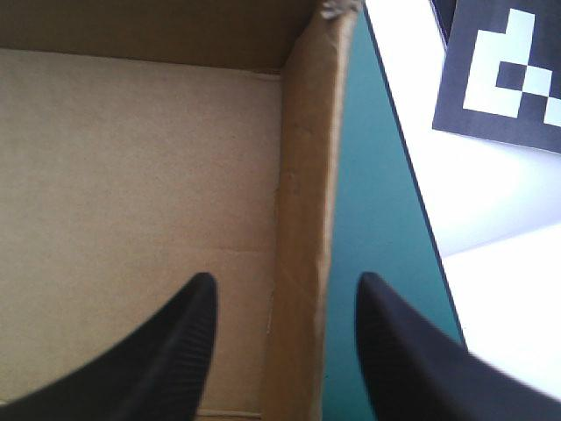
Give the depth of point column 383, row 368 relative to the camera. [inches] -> 3.5 inches
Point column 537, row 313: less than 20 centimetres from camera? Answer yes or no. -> no
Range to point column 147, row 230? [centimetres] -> 22.8 centimetres
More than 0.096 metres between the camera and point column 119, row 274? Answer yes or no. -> yes
